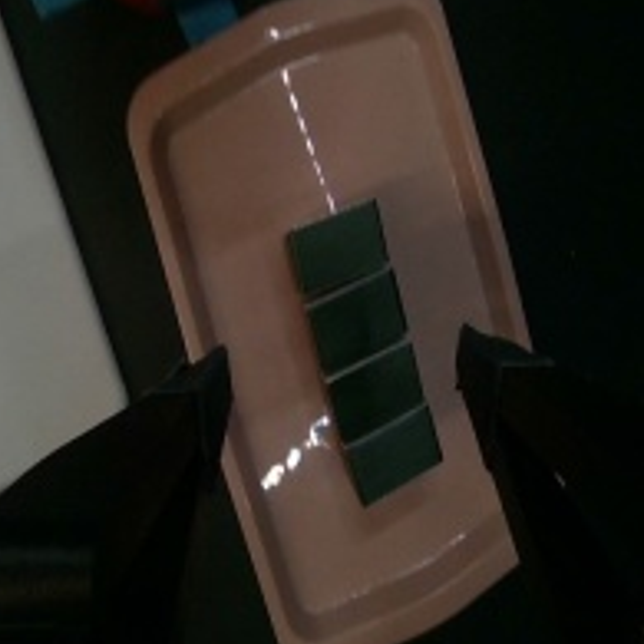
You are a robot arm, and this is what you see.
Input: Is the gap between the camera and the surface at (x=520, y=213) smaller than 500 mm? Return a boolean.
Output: True
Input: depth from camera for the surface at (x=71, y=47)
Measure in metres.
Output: It's about 0.205 m away.
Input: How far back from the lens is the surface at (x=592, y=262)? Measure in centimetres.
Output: Somewhere near 25.6 cm.
